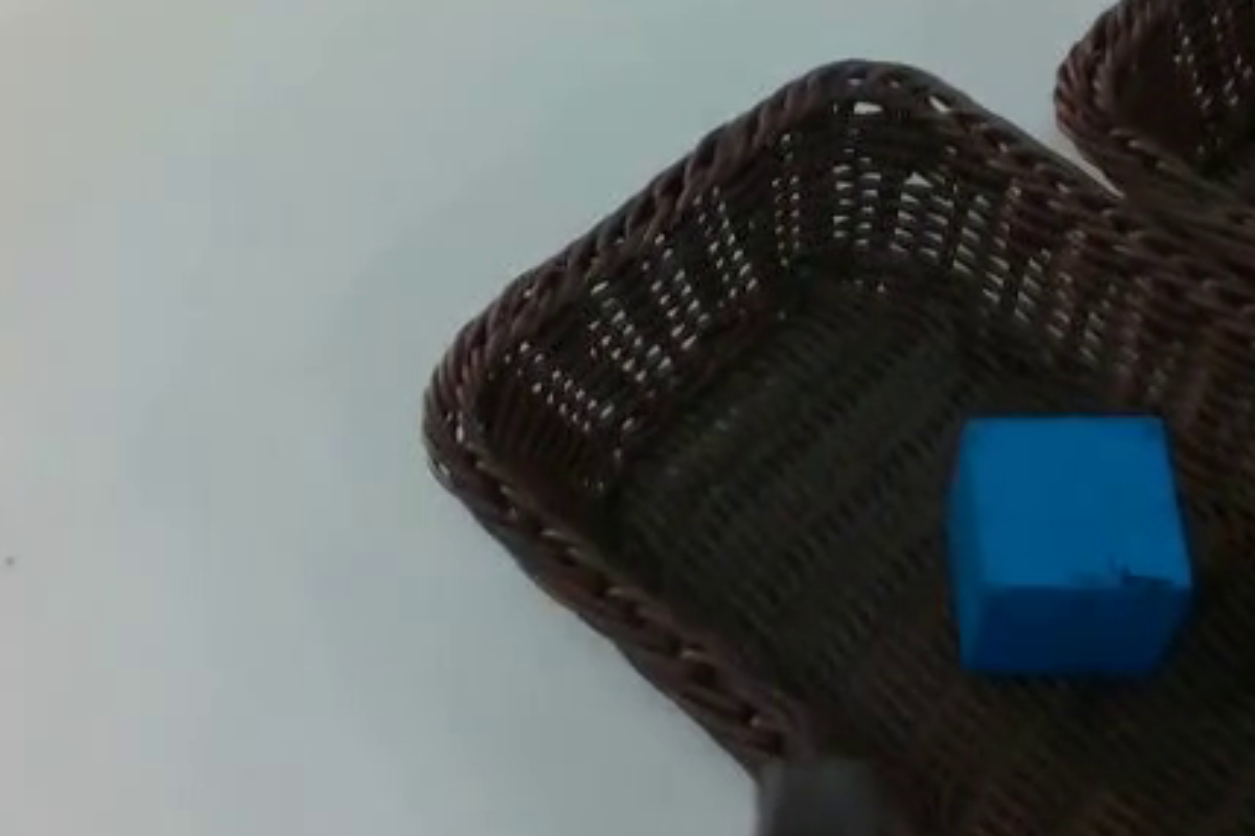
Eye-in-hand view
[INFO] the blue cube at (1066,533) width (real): 6.0 centimeters.
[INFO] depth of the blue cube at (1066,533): 43.6 centimeters.
